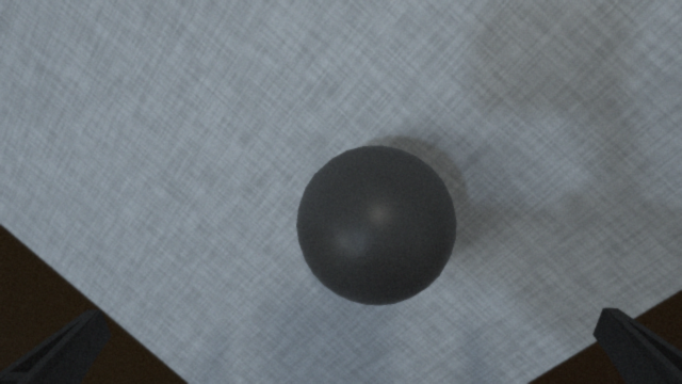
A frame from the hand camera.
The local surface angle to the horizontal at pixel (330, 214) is 36°.
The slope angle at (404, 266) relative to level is 24°.
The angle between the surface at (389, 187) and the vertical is 40°.
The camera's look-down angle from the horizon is 68°.
